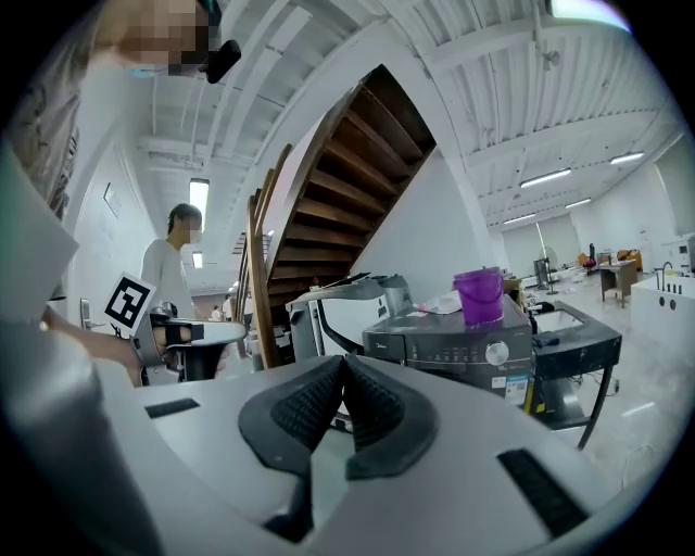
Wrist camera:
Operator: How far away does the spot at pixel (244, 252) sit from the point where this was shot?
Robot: Approximately 204 centimetres.
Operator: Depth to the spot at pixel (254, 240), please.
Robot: Approximately 165 centimetres.
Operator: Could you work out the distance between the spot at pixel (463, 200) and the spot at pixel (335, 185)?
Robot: Approximately 134 centimetres.
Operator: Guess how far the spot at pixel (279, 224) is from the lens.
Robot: Approximately 139 centimetres.
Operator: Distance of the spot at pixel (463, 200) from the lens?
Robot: Approximately 143 centimetres.
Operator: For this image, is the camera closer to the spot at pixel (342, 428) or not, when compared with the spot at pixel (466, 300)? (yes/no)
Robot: No.
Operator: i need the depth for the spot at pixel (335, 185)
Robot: Approximately 134 centimetres.
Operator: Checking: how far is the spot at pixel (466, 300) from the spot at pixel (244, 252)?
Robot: Approximately 244 centimetres.
